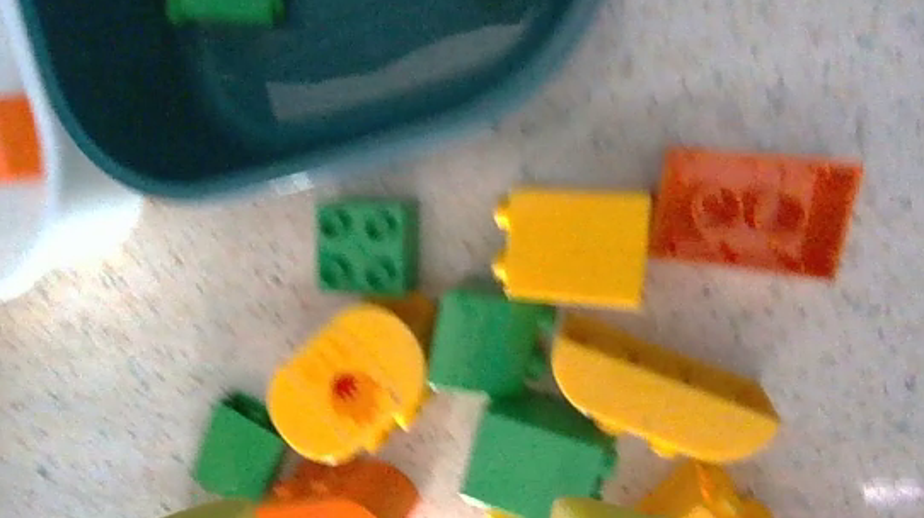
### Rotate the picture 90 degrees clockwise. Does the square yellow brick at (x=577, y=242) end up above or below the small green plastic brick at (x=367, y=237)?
below

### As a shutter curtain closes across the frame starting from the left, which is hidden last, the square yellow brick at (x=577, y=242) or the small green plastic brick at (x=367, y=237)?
the square yellow brick

